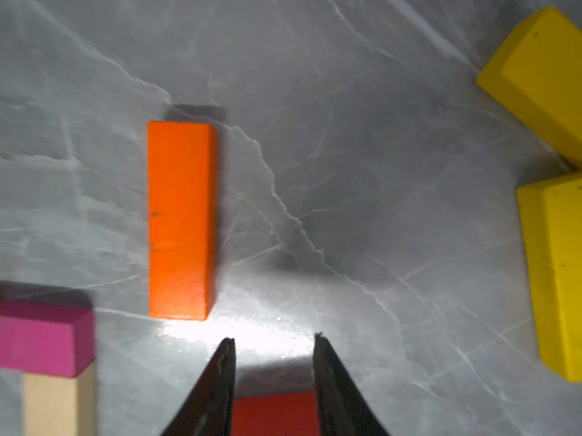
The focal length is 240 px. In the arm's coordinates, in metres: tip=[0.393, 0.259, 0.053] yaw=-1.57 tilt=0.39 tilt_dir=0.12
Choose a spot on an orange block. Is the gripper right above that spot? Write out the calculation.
Orange block: pixel (180, 142)
Where the gripper would land: (269, 306)
Gap right in the picture ~ -0.041 m
Gap up in the picture ~ 0.079 m
Picture right, in the arm's axes = (cos(yaw), sin(yaw)) = (cos(-1.57), sin(-1.57)) = (0.001, -1.000)
Picture up, in the arm's axes = (-sin(yaw), cos(yaw)) = (1.000, 0.001)
Move = gap right * picture right + gap up * picture up = -0.041 * (0.001, -1.000) + 0.079 * (1.000, 0.001) = (0.079, 0.041) m
Target = tip + move = (0.393, 0.259) + (0.079, 0.041) = (0.472, 0.300) m
Distance to move = sqrt(0.079**2 + 0.041**2) = 0.089 m
Lined up (within 0.02 m)? 0.089 >= 0.02, so no
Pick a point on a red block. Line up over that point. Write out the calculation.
Red block: pixel (277, 415)
Where the gripper would land: (269, 306)
Gap right in the picture ~ 0.005 m
Gap up in the picture ~ -0.052 m
Picture right, in the arm's axes = (cos(yaw), sin(yaw)) = (cos(-1.57), sin(-1.57)) = (0.001, -1.000)
Picture up, in the arm's axes = (-sin(yaw), cos(yaw)) = (1.000, 0.001)
Move = gap right * picture right + gap up * picture up = 0.005 * (0.001, -1.000) + (-0.052) * (1.000, 0.001) = (-0.052, -0.005) m
Target = tip + move = (0.393, 0.259) + (-0.052, -0.005) = (0.341, 0.254) m
Distance to move = sqrt((-0.052)**2 + (-0.005)**2) = 0.052 m
Lined up to begin with (within 0.02 m)? 0.052 >= 0.02, so no
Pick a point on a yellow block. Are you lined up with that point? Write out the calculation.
Yellow block: pixel (544, 75)
Where the gripper would land: (269, 306)
Gap right in the picture ~ 0.118 m
Gap up in the picture ~ 0.105 m
Picture right, in the arm's axes = (cos(yaw), sin(yaw)) = (cos(-1.57), sin(-1.57)) = (0.001, -1.000)
Picture up, in the arm's axes = (-sin(yaw), cos(yaw)) = (1.000, 0.001)
Move = gap right * picture right + gap up * picture up = 0.118 * (0.001, -1.000) + 0.105 * (1.000, 0.001) = (0.105, -0.118) m
Target = tip + move = (0.393, 0.259) + (0.105, -0.118) = (0.498, 0.141) m
Distance to move = sqrt(0.105**2 + (-0.118)**2) = 0.158 m
Lined up (within 0.02 m)? 0.158 >= 0.02, so no
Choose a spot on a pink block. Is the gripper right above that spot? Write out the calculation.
Pink block: pixel (27, 336)
Where the gripper would land: (269, 306)
Gap right in the picture ~ -0.125 m
Gap up in the picture ~ -0.013 m
Picture right, in the arm's axes = (cos(yaw), sin(yaw)) = (cos(-1.57), sin(-1.57)) = (0.001, -1.000)
Picture up, in the arm's axes = (-sin(yaw), cos(yaw)) = (1.000, 0.001)
Move = gap right * picture right + gap up * picture up = -0.125 * (0.001, -1.000) + (-0.013) * (1.000, 0.001) = (-0.013, 0.125) m
Target = tip + move = (0.393, 0.259) + (-0.013, 0.125) = (0.380, 0.384) m
Distance to move = sqrt((-0.013)**2 + 0.125**2) = 0.126 m
Lined up (within 0.02 m)? 0.126 >= 0.02, so no
